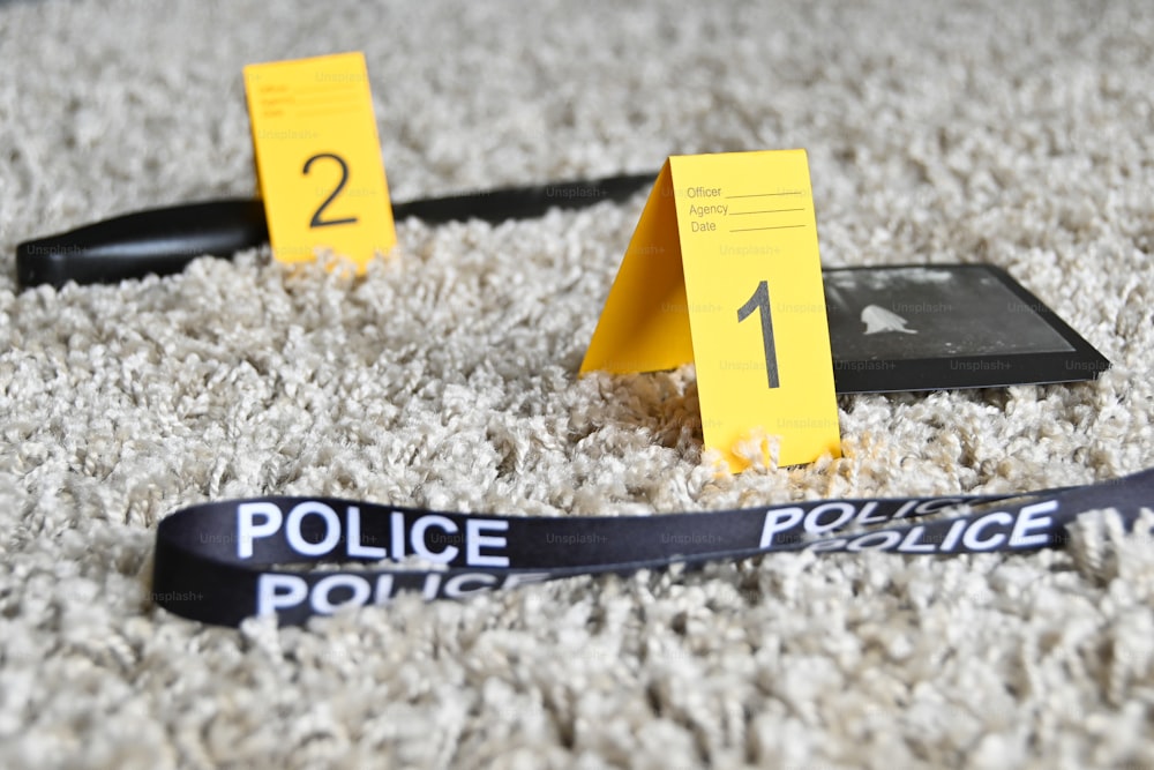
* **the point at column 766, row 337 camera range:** 463 mm.
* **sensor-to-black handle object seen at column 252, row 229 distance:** 599 mm.
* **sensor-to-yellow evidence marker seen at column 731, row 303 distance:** 460 mm.
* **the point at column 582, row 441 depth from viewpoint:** 480 mm.
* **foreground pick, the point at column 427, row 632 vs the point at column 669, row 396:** The point at column 427, row 632.
